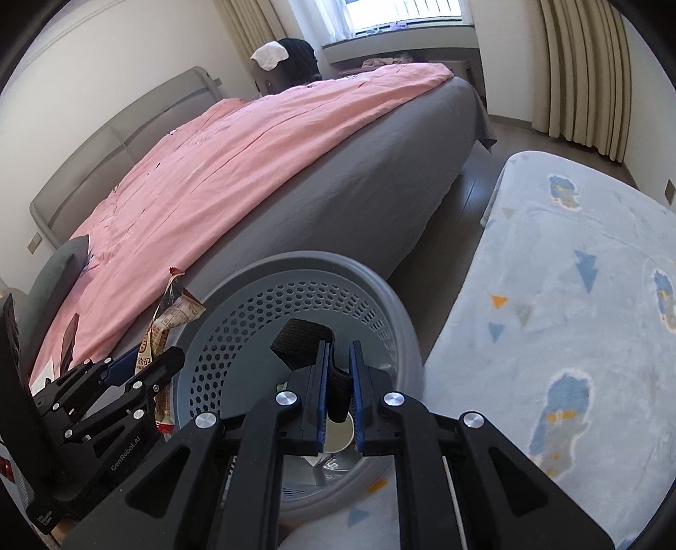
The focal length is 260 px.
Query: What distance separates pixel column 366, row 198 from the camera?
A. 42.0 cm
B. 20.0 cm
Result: A.
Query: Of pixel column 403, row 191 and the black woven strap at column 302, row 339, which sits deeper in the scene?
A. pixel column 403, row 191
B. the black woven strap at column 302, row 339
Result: A.
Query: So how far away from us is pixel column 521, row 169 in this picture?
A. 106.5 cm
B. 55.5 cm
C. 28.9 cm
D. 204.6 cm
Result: C.
